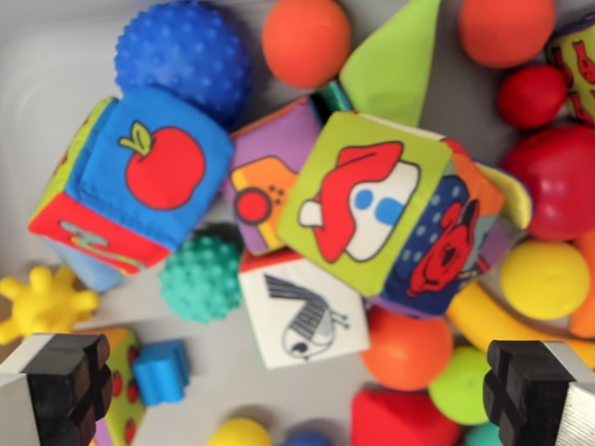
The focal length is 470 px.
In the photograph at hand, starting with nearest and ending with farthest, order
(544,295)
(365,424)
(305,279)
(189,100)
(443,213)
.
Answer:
(443,213) < (189,100) < (305,279) < (544,295) < (365,424)

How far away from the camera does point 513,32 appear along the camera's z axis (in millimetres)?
300

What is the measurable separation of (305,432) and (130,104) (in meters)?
0.327

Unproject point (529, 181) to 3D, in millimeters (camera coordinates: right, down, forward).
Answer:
(156, -28, 317)

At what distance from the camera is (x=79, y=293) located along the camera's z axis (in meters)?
0.386

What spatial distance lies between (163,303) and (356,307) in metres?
0.181

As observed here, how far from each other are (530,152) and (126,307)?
1.125 ft

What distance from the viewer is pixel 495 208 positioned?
25.0 centimetres

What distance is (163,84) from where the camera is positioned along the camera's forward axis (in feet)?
0.932

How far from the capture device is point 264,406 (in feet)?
1.434

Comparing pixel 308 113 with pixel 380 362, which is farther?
pixel 380 362

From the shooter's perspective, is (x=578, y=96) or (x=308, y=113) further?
(x=578, y=96)

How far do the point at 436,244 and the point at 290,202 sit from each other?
0.260ft

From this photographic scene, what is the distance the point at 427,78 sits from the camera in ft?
0.931

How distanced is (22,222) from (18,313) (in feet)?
0.263

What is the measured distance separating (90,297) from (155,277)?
52 millimetres

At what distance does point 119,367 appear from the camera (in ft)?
1.248

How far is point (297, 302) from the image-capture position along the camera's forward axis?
12.74 inches

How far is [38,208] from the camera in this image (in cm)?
29.2

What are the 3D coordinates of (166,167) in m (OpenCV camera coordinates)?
(-0.077, -0.032, 0.280)

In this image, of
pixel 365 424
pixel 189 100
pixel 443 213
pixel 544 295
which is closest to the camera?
pixel 443 213

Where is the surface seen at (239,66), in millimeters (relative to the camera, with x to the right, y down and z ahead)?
(-36, -99, 302)

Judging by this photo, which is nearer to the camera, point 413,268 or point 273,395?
point 413,268
